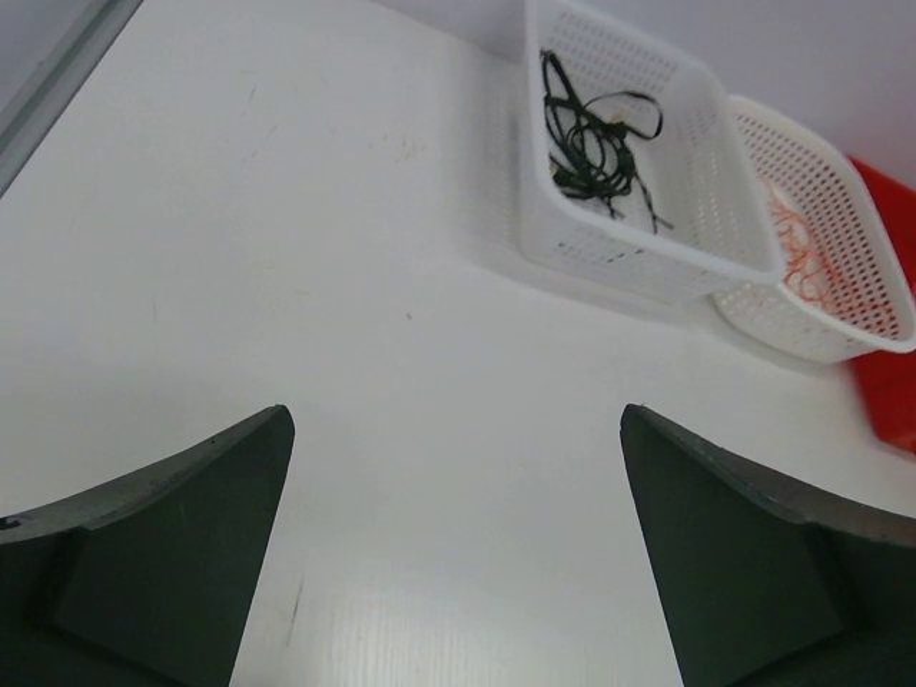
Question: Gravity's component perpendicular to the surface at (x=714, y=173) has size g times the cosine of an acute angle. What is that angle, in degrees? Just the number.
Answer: 79

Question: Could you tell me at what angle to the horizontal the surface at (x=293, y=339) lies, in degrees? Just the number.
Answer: 0

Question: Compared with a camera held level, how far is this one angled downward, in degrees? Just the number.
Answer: 53

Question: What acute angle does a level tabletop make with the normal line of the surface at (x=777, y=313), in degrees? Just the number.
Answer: 20

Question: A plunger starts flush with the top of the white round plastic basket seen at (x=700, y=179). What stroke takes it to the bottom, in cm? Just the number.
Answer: 9.7

